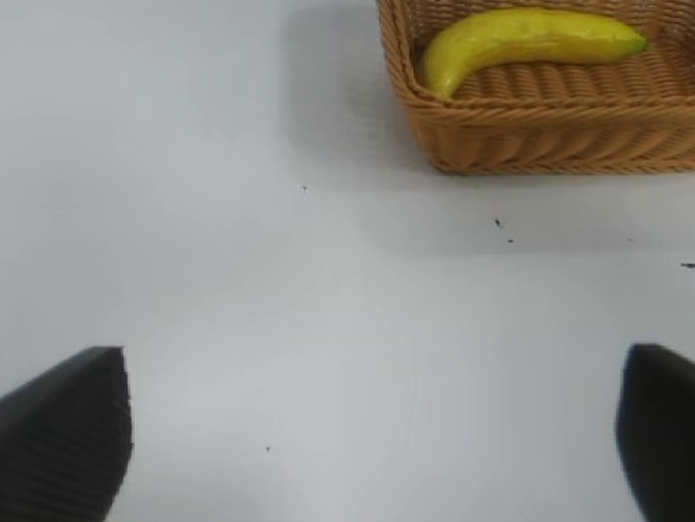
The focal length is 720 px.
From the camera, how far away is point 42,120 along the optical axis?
0.408 m

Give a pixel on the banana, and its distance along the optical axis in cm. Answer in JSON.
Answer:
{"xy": [529, 42], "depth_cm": 41.4}

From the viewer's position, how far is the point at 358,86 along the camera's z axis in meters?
0.435

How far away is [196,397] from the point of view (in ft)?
1.040

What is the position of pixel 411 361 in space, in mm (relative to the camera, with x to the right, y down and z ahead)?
(29, 46, 328)

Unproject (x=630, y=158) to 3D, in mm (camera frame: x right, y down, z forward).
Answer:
(153, -55, 380)

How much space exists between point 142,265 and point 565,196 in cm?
22.4

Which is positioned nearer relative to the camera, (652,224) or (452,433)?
(452,433)

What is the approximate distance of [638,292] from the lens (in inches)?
13.92

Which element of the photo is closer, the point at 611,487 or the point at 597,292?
the point at 611,487

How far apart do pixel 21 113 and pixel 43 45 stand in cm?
5.9

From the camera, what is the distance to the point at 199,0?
18.65 inches

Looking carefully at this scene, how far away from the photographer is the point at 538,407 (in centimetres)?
31.7

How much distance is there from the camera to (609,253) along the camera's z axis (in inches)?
14.42

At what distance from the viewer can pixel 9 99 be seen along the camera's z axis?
1.366 ft

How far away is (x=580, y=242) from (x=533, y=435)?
0.368 feet

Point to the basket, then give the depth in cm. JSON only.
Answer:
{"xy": [584, 127], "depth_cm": 33.7}

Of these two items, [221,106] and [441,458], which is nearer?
[441,458]

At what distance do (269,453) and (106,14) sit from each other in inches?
12.14
